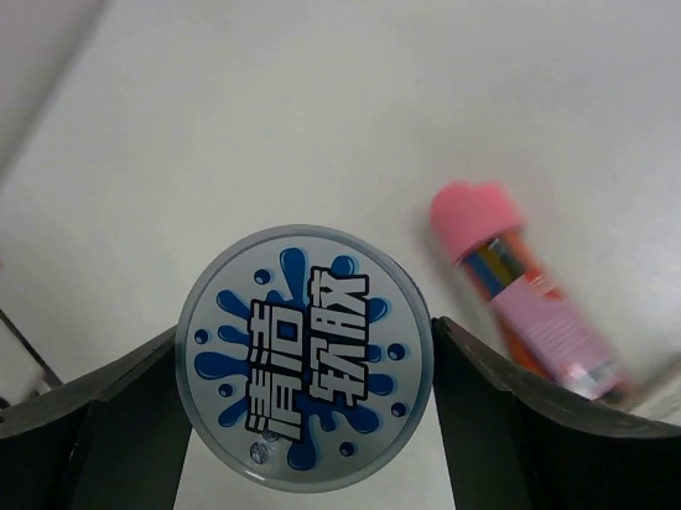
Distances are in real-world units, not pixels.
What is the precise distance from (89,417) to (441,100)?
0.911 feet

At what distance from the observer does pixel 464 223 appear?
0.802 ft

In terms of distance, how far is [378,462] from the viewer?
4.32 inches

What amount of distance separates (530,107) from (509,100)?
1.3 cm

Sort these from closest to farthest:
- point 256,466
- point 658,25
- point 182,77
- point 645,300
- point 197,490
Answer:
point 256,466 < point 645,300 < point 658,25 < point 197,490 < point 182,77

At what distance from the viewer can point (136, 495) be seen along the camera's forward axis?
0.097m

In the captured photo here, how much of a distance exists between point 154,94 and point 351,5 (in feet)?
0.573

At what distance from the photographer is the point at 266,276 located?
116 millimetres

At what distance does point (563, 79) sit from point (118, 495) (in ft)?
0.963

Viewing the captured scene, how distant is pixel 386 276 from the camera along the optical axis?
0.370ft

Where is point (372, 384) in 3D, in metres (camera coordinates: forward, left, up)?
(0.110, -0.007, -0.029)

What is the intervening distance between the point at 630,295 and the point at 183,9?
1.290ft

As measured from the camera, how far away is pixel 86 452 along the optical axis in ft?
0.254

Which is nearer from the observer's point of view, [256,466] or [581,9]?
[256,466]

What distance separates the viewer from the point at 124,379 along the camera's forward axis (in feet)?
0.314

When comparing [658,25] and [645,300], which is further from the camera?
[658,25]

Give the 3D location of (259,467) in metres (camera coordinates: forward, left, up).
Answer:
(0.112, 0.019, -0.049)

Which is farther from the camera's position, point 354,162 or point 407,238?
point 354,162

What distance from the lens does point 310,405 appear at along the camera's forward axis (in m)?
0.111

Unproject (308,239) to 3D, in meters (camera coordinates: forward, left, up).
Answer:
(0.116, 0.007, 0.004)

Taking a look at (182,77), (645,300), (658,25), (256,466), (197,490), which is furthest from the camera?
(182,77)

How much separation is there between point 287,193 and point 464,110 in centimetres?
12.5

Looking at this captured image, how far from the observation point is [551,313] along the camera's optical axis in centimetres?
21.9
